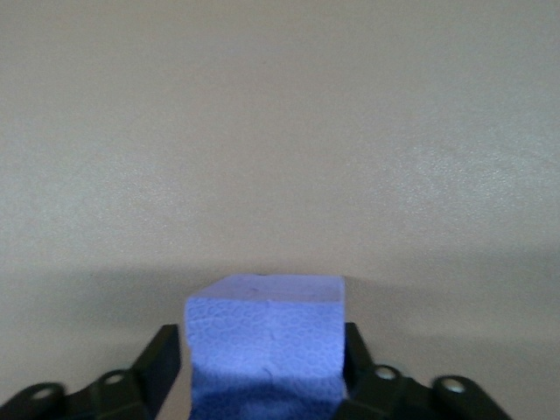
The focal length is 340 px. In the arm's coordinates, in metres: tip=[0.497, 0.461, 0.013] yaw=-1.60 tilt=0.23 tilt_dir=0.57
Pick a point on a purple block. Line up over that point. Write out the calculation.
Purple block: at (265, 334)
Where the gripper would land: (259, 334)
Error right in the image ~ 0.010 m
Error up in the image ~ 0.012 m
Image right, in the arm's axes = (cos(yaw), sin(yaw)) = (cos(-1.60), sin(-1.60)) = (-0.029, -1.000)
Image up, in the arm's axes = (-sin(yaw), cos(yaw)) = (1.000, -0.029)
Move = error right * image right + error up * image up = 0.010 * (-0.029, -1.000) + 0.012 * (1.000, -0.029) = (0.012, -0.010) m
Target = tip + move = (0.497, 0.461) + (0.012, -0.010) = (0.509, 0.451) m
Distance to move = sqrt(0.012**2 + (-0.010)**2) = 0.016 m
Lined up before moving (within 0.02 m)? 0.016 < 0.02, so yes
